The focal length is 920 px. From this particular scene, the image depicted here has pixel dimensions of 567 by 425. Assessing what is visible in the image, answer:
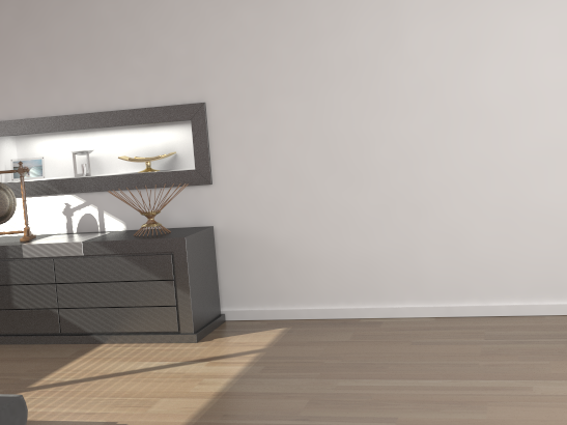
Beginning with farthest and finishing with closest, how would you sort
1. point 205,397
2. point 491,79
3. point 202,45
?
point 202,45 > point 491,79 > point 205,397

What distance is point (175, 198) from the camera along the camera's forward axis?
18.9 feet

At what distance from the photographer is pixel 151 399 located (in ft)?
13.7

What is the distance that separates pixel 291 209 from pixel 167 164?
971 millimetres

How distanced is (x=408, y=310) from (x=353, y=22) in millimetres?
1721

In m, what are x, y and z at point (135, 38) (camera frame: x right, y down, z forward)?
(-0.93, -1.09, 5.72)

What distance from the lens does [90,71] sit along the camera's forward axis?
19.1 feet

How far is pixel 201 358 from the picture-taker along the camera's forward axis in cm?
487

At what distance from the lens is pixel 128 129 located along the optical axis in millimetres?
6071

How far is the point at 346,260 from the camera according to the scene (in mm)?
5550

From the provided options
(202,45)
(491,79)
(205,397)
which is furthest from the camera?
(202,45)

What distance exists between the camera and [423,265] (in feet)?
17.9

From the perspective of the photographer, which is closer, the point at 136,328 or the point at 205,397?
the point at 205,397

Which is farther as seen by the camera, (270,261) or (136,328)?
(270,261)

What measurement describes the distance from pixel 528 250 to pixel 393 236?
0.76m

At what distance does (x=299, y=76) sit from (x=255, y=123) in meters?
0.39

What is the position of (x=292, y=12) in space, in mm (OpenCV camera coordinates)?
(54, -1187, 5458)

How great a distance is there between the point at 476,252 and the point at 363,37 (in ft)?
4.60

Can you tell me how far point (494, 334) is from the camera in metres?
4.94

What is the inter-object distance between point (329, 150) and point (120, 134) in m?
1.49

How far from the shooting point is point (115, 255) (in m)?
5.33

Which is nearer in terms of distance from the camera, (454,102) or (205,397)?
(205,397)

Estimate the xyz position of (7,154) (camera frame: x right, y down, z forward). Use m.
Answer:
(-1.88, -0.39, 6.18)
